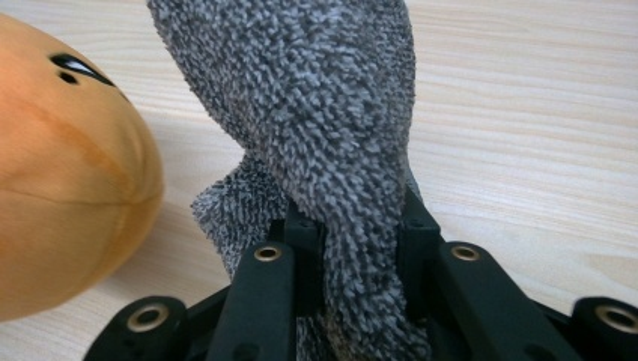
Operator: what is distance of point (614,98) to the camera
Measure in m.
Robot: 0.212
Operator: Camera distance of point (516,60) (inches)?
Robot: 9.3
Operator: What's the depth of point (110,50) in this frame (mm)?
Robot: 291
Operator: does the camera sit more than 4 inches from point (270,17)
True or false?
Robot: False.
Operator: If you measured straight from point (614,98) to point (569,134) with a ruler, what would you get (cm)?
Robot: 4.5
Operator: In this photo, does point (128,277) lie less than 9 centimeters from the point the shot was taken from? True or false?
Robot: False.
